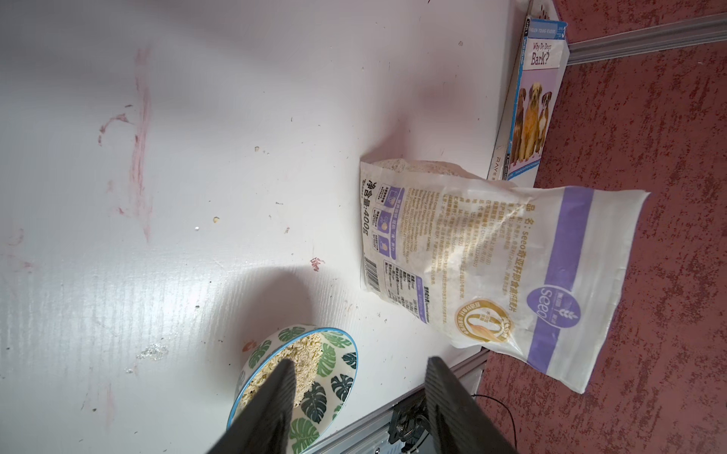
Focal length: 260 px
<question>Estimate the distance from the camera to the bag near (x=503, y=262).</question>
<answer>18.8 cm</answer>
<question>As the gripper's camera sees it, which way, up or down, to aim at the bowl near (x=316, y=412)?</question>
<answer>Down</answer>
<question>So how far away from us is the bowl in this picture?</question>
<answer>25.7 cm</answer>
